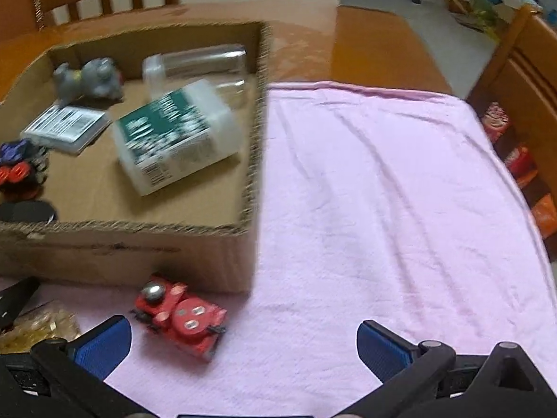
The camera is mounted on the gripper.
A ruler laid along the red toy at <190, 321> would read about 5.0 cm.
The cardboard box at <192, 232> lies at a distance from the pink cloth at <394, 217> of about 16.8 cm.
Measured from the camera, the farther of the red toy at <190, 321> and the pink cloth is the pink cloth.
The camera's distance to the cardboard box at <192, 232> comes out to 16.6 cm.
